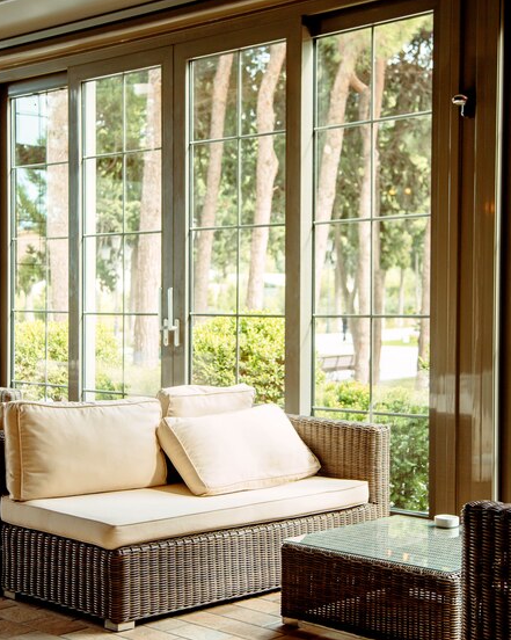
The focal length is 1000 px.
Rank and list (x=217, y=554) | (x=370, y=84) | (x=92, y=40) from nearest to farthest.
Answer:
(x=217, y=554) → (x=370, y=84) → (x=92, y=40)

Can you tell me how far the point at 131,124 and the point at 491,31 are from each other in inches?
96.8

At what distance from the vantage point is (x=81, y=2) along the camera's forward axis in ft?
18.6

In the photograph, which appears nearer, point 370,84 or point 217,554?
point 217,554

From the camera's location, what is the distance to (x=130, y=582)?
3.64 m

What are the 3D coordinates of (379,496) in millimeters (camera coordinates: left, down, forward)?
(-562, 801, 4539)

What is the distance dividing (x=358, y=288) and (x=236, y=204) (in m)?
0.87

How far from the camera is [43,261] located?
6.68 metres

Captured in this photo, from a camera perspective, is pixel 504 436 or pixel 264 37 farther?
pixel 264 37

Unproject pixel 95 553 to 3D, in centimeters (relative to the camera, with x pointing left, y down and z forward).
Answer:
(59, 85, 367)

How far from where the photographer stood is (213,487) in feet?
13.5

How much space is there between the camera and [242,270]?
5564 millimetres

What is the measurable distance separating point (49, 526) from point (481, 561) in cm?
191

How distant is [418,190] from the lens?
200 inches

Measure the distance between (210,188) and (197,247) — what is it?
34 cm

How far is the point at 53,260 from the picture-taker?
661 centimetres

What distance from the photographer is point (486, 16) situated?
14.4ft

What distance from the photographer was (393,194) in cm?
515

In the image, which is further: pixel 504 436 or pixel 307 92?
pixel 307 92

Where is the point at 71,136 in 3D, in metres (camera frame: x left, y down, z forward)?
(1.16, -1.15, 6.33)

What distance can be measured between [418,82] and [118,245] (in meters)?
2.13

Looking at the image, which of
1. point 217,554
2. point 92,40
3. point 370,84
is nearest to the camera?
point 217,554

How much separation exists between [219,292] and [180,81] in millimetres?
1218
